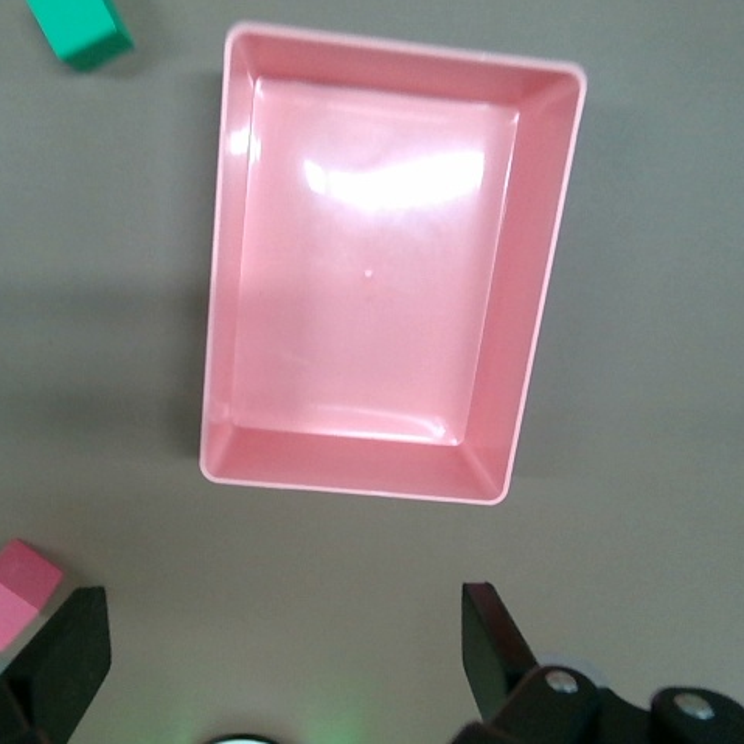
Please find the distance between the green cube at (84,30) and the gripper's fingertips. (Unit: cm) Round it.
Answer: Close to 43 centimeters.
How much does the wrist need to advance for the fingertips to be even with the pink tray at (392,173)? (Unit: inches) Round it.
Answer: 14 inches from the fingertips.
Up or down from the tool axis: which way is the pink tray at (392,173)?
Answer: It's up.
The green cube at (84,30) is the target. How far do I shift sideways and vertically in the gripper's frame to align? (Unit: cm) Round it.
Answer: Go 16 centimeters left and 27 centimeters up.
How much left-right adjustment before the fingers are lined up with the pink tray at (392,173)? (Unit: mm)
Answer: Estimate: 70 millimeters right.
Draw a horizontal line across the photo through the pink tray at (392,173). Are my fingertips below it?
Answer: Yes.
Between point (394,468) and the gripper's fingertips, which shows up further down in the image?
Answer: In the image, the gripper's fingertips appear further down.
